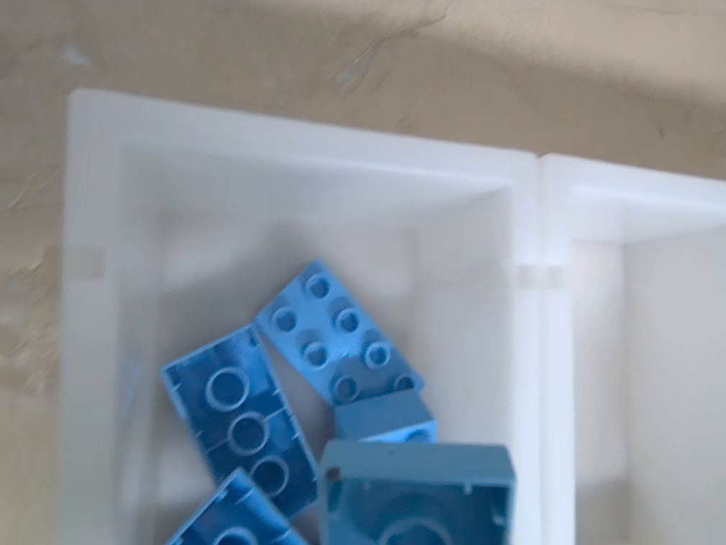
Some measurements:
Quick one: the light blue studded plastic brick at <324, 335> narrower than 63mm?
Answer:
Yes
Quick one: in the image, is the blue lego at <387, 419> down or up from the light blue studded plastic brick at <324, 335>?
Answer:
down
